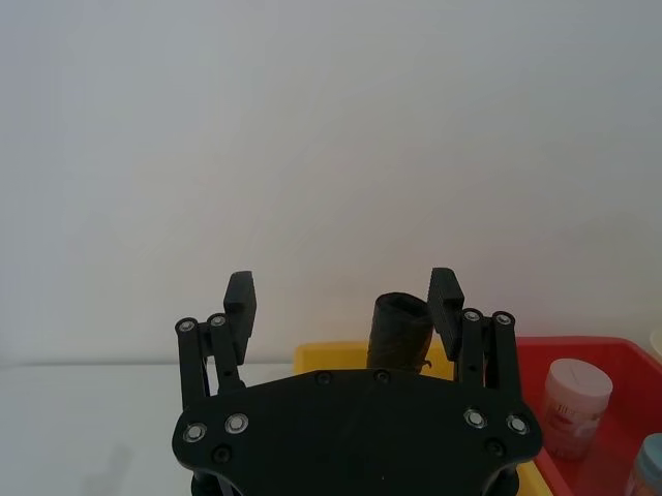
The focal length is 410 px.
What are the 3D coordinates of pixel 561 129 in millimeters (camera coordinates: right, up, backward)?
(245, 127, -427)

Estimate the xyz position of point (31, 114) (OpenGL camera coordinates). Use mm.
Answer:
(-315, 143, -425)

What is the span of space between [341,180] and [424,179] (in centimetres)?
9.2

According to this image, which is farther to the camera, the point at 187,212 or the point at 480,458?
the point at 187,212

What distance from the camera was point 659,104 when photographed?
1.404 feet

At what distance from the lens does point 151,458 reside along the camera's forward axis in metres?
0.402

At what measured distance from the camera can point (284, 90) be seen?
414 millimetres

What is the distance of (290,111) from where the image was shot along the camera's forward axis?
1.387ft

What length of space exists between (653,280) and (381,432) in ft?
1.845

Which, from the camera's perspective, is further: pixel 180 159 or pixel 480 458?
pixel 180 159

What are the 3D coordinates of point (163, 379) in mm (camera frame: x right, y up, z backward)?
(-208, -163, -507)

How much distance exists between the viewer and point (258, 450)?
100 mm

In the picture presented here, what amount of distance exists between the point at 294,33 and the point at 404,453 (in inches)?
15.65

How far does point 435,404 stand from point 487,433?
0.014m

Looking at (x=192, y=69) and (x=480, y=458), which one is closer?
(x=480, y=458)

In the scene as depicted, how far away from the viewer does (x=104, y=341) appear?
53.3 cm

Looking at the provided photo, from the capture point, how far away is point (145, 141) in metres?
0.436

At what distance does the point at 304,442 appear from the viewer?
10.2cm

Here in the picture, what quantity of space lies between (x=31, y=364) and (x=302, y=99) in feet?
1.655

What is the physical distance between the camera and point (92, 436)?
412 mm

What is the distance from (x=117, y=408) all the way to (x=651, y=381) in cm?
58.6
